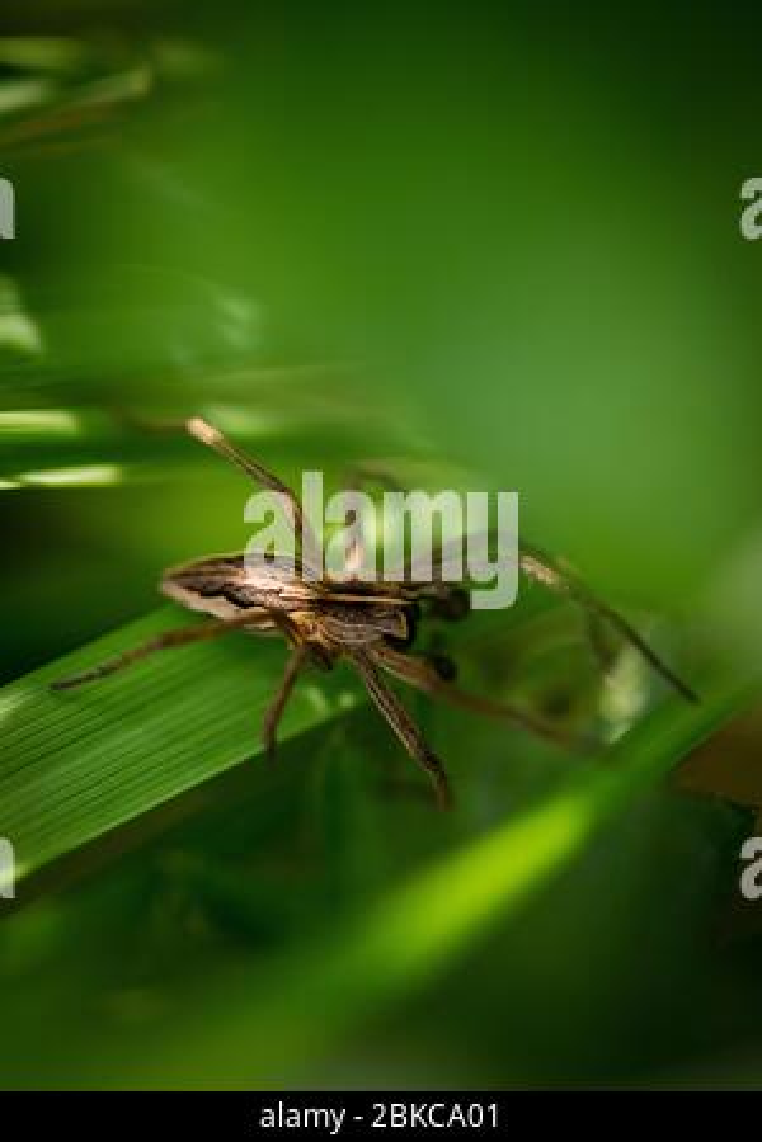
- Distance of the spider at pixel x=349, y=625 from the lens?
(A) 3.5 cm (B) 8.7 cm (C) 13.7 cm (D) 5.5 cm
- (B) 8.7 cm
